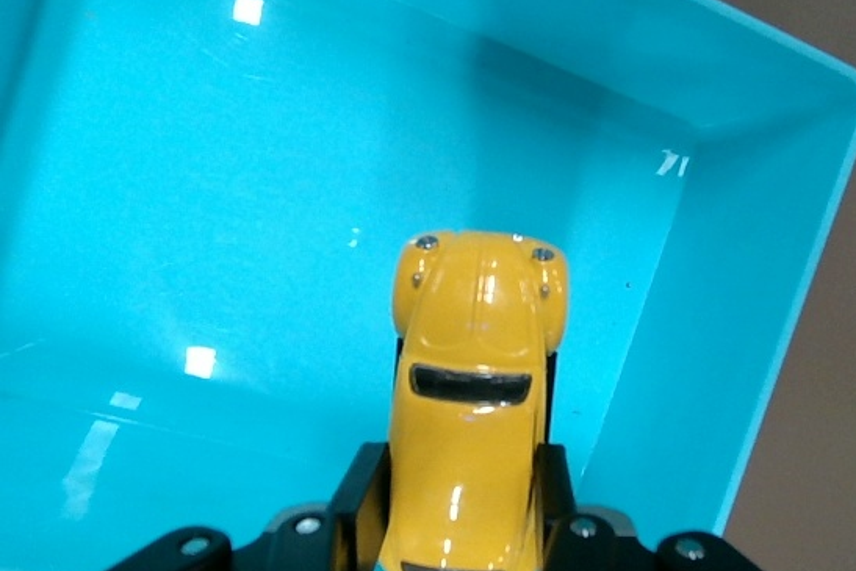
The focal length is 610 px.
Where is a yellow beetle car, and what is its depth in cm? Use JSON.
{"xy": [478, 296], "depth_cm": 15.2}
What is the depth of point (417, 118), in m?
0.29
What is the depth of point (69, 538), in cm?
20.8
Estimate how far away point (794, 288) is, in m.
0.23
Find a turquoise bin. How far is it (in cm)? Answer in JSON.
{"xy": [266, 80], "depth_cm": 27.1}
